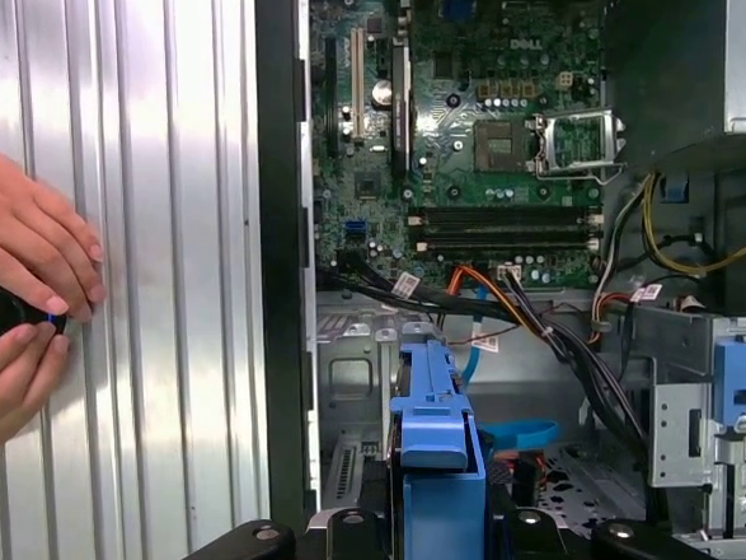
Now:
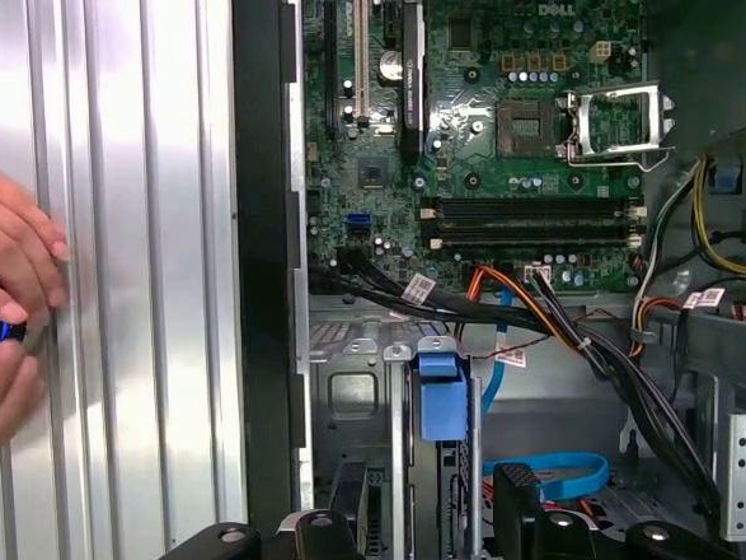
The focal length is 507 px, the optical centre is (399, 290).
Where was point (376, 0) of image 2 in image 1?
[370, 37]
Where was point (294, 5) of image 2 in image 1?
[304, 60]
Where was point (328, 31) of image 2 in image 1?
[329, 63]
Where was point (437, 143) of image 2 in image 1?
[423, 160]
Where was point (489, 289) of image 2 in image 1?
[468, 286]
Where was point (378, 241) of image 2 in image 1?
[372, 244]
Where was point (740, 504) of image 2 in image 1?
[662, 457]
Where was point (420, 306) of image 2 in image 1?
[407, 299]
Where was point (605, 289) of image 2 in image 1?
[570, 286]
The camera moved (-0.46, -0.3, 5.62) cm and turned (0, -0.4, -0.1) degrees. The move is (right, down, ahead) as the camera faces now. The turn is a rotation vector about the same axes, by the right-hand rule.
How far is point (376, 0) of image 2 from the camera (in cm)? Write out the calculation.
Match in image 1: (370, 37)
Lens distortion: small
With the camera's turn undone = (370, 37) rotated by (0, 0.4, 0.1) degrees = (374, 37)
Shift in y = 37 - 0 = 37 px
Pixels from centre = 37 - 290 = -253 px
Depth = (focal length × move down - pixels from centre × move ahead) / shift = (507 × (-0.3) - (-253) × 5.62) / 37 = (-152.1 - (-1421.86)) / 37 = 1269.76 / 37 = 34.3 cm
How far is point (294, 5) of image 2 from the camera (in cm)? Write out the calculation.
Match in image 1: (304, 60)
Lens distortion: small
With the camera's turn undone = (304, 60) rotated by (0, 0.4, 0.1) degrees = (308, 60)
Shift in y = 60 - 5 = 55 px
Pixels from centre = 60 - 290 = -230 px
Depth = (focal length × move down - pixels from centre × move ahead) / shift = (507 × (-0.3) - (-230) × 5.62) / 55 = (-152.1 - (-1292.6)) / 55 = 1140.5 / 55 = 20.7 cm
